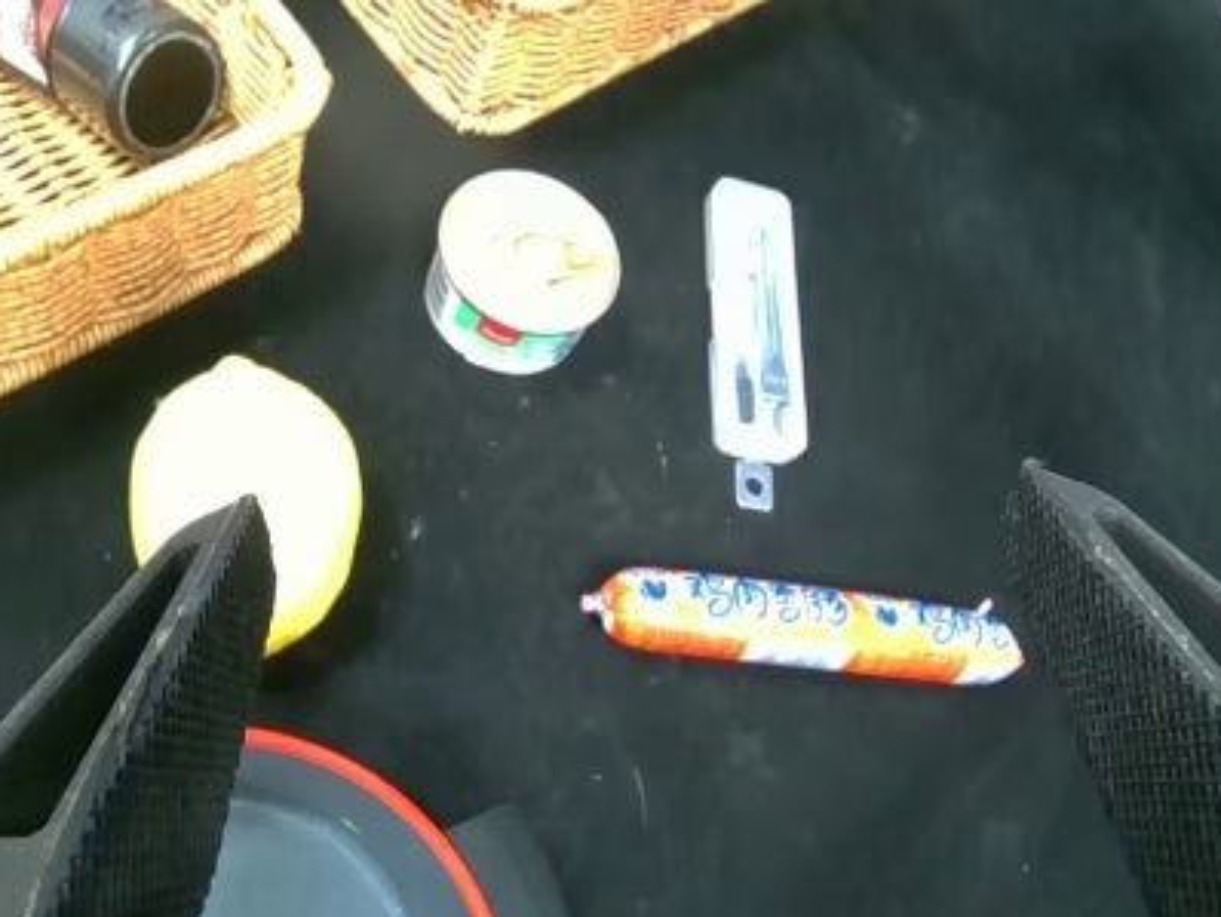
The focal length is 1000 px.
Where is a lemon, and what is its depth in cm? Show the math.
Position in the image: (246, 433)
Endpoints: (151, 421), (349, 566)
Size in the image = sqrt((349 - 151)^2 + (566 - 421)^2) = 245 px
Actual size: about 6.6 cm
Depth = focal length * actual size / size in the image = 1000 * 6.6 / 245 = 26.9 cm
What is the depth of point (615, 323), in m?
0.390
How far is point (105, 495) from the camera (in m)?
0.305
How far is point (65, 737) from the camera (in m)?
0.081
